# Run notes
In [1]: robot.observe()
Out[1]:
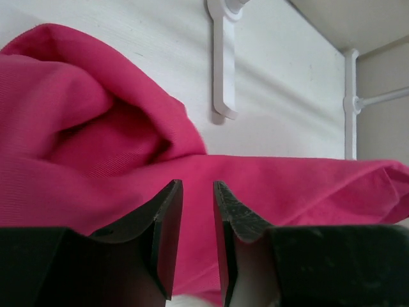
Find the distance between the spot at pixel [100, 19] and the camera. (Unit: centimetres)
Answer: 27.9
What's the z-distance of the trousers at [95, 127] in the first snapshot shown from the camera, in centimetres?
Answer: 22.3
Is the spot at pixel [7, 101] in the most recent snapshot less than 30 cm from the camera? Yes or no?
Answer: yes
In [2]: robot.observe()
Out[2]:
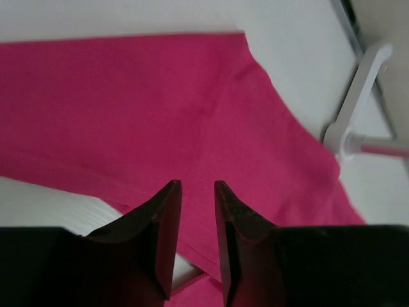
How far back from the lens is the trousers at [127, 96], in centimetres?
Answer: 20.0
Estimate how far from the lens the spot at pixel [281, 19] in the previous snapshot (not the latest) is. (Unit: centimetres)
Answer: 53.9
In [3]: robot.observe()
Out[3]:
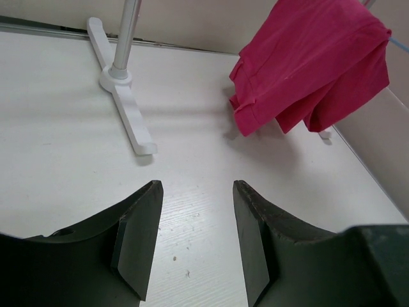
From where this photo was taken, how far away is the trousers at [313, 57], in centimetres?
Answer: 38.6
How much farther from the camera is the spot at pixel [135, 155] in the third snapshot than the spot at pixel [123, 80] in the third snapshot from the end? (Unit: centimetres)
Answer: 20.5
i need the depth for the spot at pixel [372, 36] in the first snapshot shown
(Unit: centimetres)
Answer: 71.0
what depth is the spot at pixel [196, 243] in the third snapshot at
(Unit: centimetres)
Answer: 36.5
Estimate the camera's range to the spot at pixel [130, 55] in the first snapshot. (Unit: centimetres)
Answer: 29.9
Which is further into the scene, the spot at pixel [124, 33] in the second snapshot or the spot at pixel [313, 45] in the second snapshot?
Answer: spot at pixel [313, 45] in the second snapshot
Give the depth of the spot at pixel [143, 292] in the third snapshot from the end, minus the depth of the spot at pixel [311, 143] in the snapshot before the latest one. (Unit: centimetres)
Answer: -26.7
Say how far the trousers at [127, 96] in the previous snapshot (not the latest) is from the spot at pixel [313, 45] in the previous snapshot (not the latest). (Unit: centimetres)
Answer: 26.6
